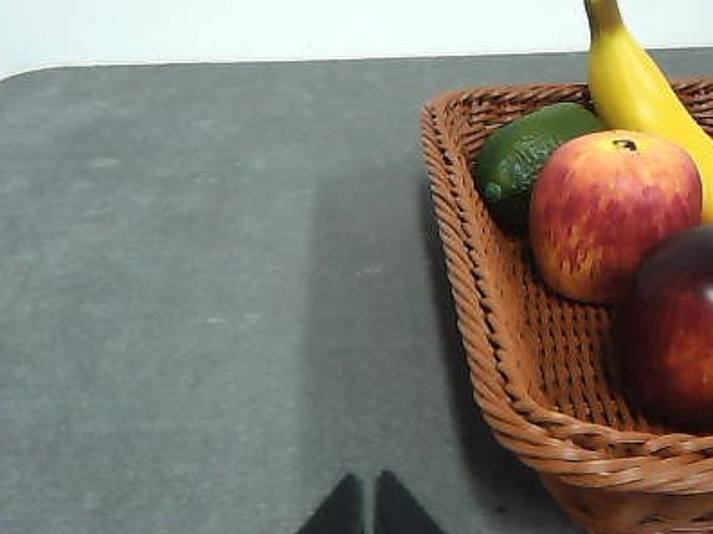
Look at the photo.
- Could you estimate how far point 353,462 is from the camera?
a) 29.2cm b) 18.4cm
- a
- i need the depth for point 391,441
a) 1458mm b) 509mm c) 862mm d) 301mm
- d
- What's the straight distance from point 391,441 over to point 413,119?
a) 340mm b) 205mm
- a
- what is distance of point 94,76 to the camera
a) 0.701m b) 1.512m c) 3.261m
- a
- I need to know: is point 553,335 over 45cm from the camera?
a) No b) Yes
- a
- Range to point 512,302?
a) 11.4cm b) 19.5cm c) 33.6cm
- c
